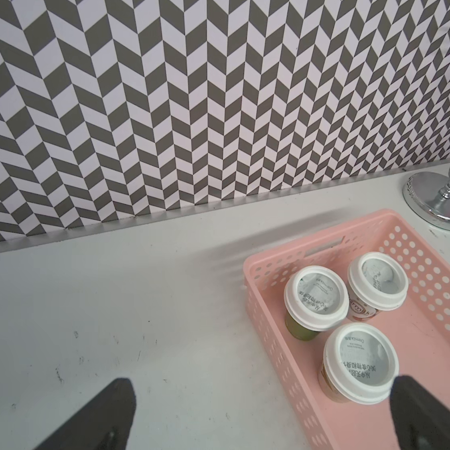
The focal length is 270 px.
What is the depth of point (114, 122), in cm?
34.2
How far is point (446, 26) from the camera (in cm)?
42.6
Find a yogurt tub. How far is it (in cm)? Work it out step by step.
Pixel: (315, 287)
Edge pixels: (285, 304), (348, 301)
Apparent span = sqrt((348 - 285)**2 + (304 - 301)**2) = 63 px
Actual span ~ 6.8 cm
Distance = focal length * actual span / apparent span = 270 * 6.8 / 63 = 29.1 cm
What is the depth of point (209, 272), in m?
0.398
